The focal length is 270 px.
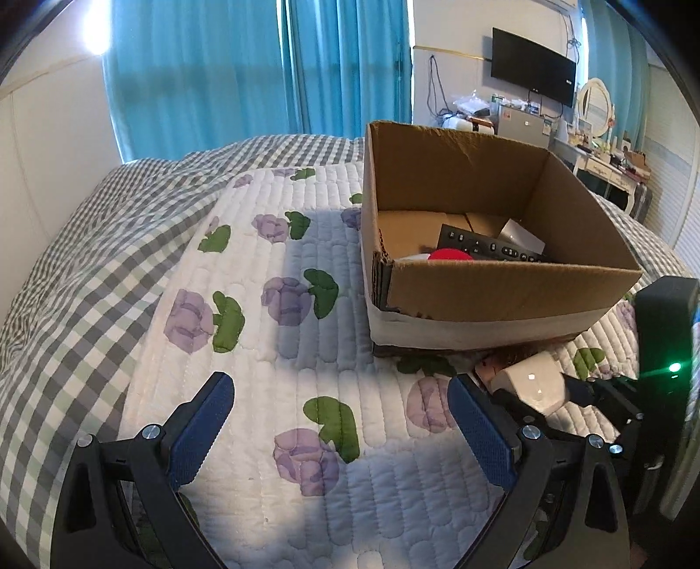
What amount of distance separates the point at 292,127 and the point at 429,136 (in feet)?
6.483

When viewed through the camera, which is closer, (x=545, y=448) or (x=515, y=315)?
(x=545, y=448)

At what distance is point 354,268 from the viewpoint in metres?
0.239

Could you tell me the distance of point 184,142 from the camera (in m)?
0.860

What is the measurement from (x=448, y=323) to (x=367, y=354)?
70mm

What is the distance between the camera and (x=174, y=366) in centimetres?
12.0

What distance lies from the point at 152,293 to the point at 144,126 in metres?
0.984

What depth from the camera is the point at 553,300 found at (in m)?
0.123

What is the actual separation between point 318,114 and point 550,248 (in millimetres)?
2072

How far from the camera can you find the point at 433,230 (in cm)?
26.8

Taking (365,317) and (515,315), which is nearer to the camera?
(515,315)

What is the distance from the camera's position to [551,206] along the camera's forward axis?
0.704 ft

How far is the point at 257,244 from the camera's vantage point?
0.772 ft

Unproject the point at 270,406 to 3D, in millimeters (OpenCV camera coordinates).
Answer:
(-42, 65, 151)

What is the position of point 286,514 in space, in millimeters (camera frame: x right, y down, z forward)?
(-27, 111, 104)

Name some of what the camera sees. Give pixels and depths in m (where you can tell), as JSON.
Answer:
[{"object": "grey checked bedspread", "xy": [88, 272]}, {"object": "grey box", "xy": [523, 237], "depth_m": 0.230}, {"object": "wall TV", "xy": [532, 66]}, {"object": "black remote", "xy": [486, 247], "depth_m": 0.222}]

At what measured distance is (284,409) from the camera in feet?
0.502
